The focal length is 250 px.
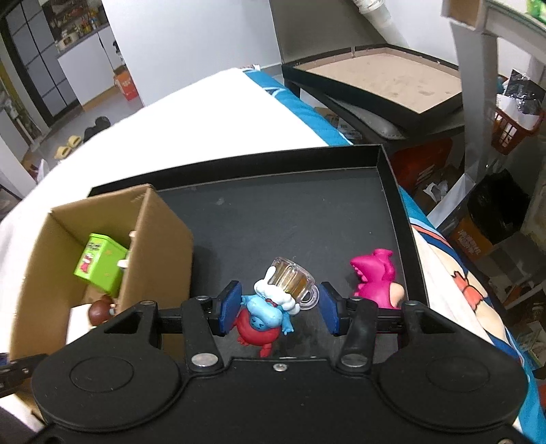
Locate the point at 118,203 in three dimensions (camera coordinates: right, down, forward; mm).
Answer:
(-147, -20, 197)

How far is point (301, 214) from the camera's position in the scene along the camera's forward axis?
26.7 centimetres

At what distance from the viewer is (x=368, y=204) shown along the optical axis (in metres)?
0.263

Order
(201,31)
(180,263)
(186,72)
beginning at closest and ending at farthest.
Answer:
1. (180,263)
2. (201,31)
3. (186,72)

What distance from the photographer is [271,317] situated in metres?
0.122

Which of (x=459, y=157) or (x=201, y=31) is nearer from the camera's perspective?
(x=459, y=157)

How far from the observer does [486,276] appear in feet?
1.982

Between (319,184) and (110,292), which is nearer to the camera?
(110,292)

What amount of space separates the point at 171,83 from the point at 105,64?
1377mm

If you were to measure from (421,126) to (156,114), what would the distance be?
516 mm

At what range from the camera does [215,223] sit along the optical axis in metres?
0.277

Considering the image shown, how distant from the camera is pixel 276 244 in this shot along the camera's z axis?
25.3cm

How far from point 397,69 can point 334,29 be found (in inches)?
9.03

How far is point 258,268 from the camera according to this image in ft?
0.794

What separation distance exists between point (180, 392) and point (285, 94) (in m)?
0.470

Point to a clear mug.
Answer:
(293, 278)

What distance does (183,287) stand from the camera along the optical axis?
204mm

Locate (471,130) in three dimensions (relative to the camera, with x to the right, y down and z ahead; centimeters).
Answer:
(30.4, -15.3, 30.0)
